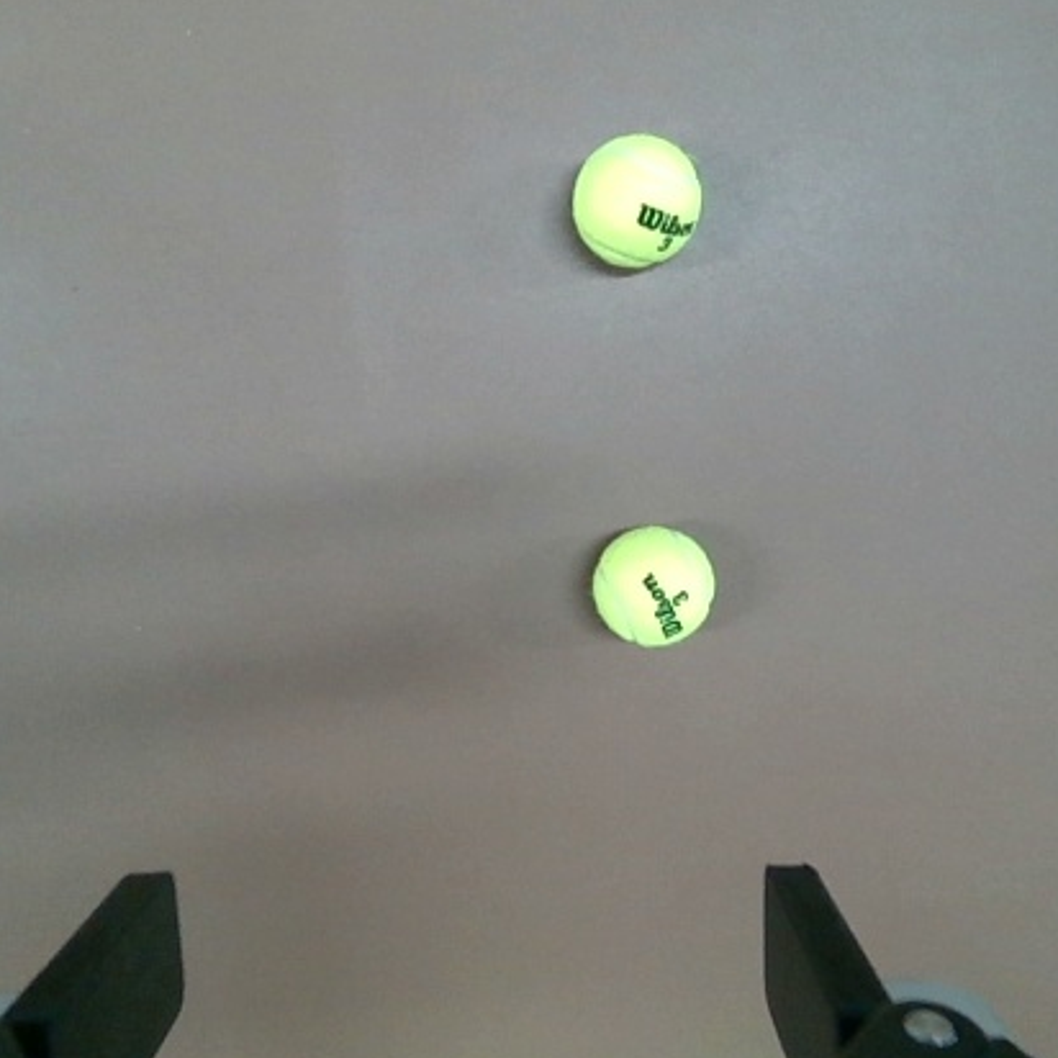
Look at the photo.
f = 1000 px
For a two-finger grasp, how wide is the yellow-green tennis ball at (638, 196)?
1. 231 mm
2. 122 mm
3. 65 mm
-> 3. 65 mm
Camera distance of the yellow-green tennis ball at (638, 196)?
1. 501 mm
2. 321 mm
3. 781 mm
-> 1. 501 mm
